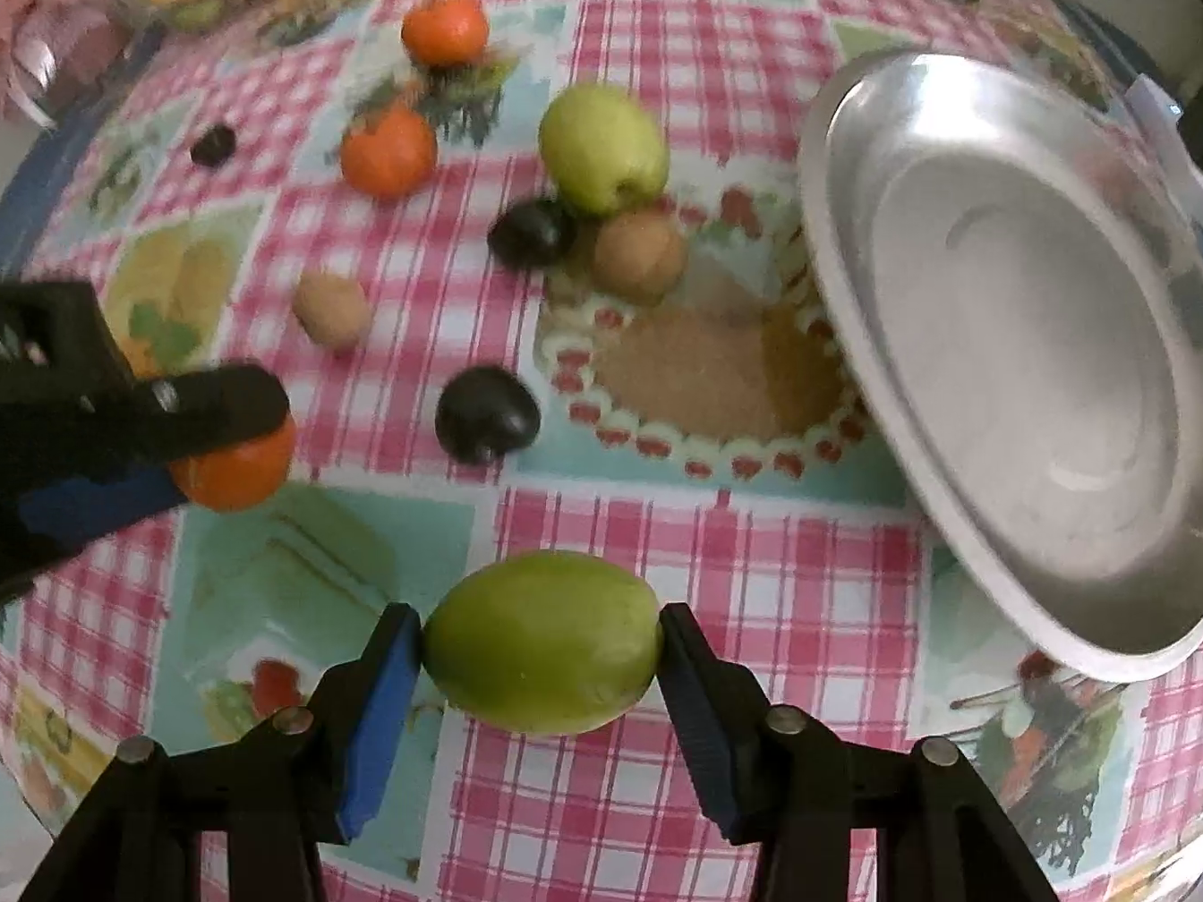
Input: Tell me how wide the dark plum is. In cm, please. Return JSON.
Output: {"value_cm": 3}
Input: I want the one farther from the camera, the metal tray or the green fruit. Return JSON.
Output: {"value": "metal tray"}
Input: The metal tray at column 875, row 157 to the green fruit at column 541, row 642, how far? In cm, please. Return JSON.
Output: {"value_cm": 19}
